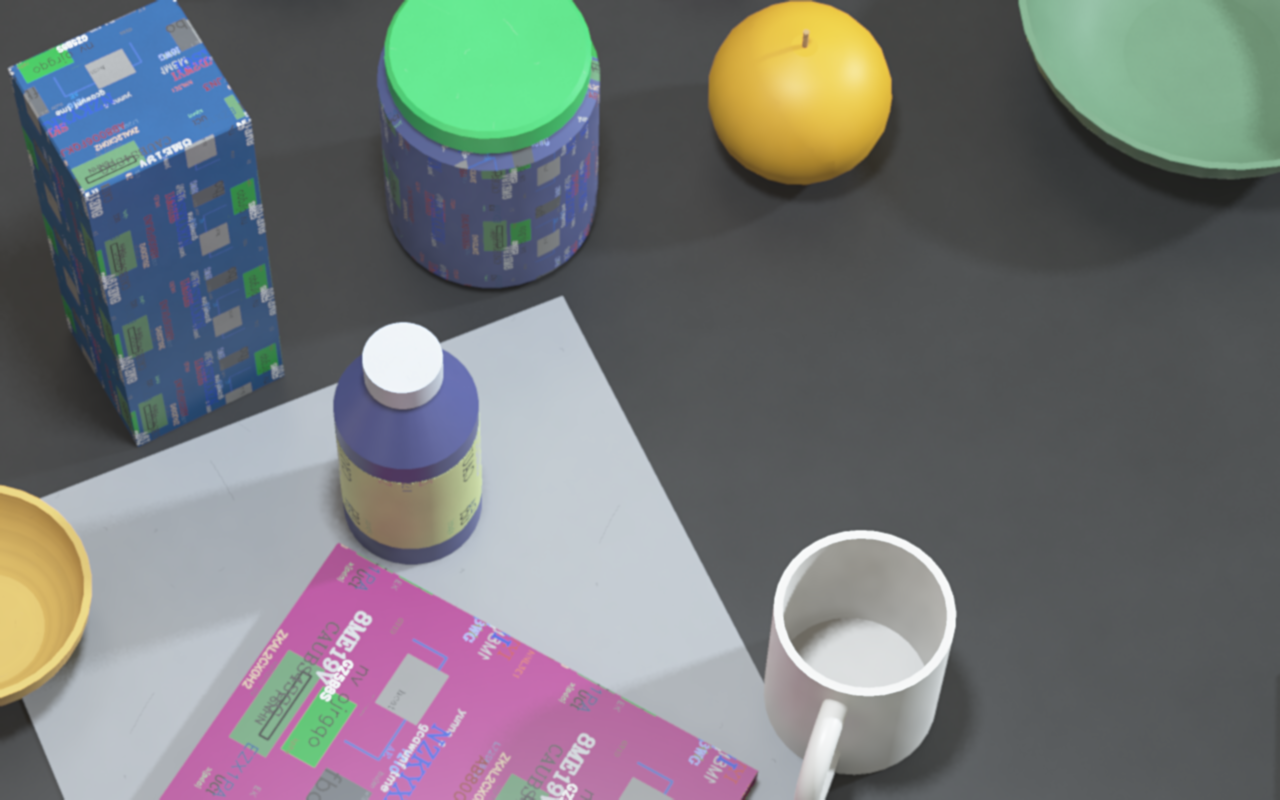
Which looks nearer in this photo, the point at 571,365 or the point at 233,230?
the point at 233,230

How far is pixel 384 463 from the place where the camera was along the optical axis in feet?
4.57

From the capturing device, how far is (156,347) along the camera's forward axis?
1432 mm

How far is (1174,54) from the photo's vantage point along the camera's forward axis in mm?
1589

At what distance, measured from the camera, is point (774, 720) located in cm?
142.9

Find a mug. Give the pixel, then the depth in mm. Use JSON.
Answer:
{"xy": [860, 640], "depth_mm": 1451}

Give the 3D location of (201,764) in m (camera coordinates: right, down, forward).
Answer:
(-0.170, 0.141, 1.412)

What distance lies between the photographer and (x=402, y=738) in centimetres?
141.9

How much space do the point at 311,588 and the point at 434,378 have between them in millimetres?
127

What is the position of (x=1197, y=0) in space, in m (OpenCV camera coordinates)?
(0.245, -0.176, 1.603)

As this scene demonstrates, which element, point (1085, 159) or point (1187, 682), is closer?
point (1187, 682)

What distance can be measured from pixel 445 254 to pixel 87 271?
17.3cm

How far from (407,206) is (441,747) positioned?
229mm

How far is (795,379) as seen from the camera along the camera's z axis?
1.51 m

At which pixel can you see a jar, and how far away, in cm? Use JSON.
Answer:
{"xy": [489, 136], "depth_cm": 142.7}

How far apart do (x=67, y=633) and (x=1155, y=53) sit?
0.54m

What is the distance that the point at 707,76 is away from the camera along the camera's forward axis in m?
1.58

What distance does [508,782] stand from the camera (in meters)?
1.41
